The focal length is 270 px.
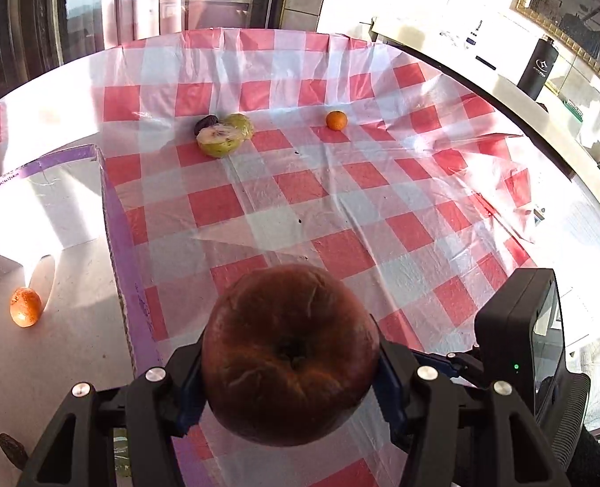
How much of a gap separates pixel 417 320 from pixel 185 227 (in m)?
0.274

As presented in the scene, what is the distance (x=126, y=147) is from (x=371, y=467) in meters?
0.486

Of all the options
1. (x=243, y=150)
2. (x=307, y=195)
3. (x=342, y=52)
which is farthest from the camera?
(x=342, y=52)

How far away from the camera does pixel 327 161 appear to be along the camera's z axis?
0.399m

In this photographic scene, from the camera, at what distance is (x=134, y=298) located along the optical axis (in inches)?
5.80

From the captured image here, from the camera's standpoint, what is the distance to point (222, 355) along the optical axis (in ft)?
0.220

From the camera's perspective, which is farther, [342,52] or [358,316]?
[342,52]

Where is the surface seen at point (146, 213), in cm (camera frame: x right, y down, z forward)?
(-17.9, -3.7, 28.4)

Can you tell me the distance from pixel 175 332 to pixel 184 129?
311 millimetres

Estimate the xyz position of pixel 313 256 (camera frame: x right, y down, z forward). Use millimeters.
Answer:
(15, 14, 291)

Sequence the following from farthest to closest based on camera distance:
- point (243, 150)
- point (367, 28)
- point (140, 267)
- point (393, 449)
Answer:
point (367, 28)
point (243, 150)
point (140, 267)
point (393, 449)

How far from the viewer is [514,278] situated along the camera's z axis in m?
0.115

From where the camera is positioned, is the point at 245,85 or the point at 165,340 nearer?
the point at 165,340

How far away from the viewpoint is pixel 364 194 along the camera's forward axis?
37.0 cm

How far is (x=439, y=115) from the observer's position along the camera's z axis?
42.8 cm

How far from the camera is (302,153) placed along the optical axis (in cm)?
39.8

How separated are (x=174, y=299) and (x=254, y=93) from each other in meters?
0.353

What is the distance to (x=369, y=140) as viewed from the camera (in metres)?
0.466

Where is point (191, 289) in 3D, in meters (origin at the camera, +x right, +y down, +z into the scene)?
(-0.103, 0.043, 0.244)

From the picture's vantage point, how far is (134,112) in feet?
1.007

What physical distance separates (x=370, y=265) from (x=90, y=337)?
30.4 centimetres

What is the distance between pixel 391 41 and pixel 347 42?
270 millimetres

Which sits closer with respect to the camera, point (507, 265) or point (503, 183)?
point (507, 265)
